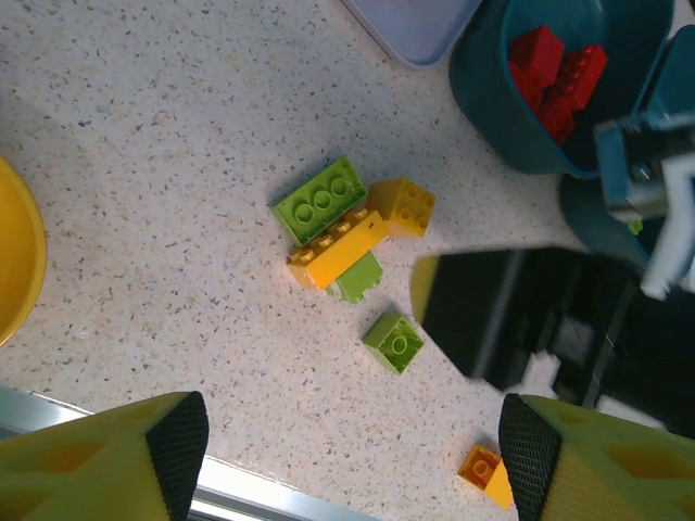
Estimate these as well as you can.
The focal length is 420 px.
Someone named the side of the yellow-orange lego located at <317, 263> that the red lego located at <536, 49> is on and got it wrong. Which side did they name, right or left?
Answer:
left
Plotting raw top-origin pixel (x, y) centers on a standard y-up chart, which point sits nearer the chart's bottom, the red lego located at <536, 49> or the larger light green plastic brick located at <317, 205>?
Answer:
the red lego
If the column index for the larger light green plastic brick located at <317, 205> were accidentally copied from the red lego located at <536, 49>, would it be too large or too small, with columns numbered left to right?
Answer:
too large
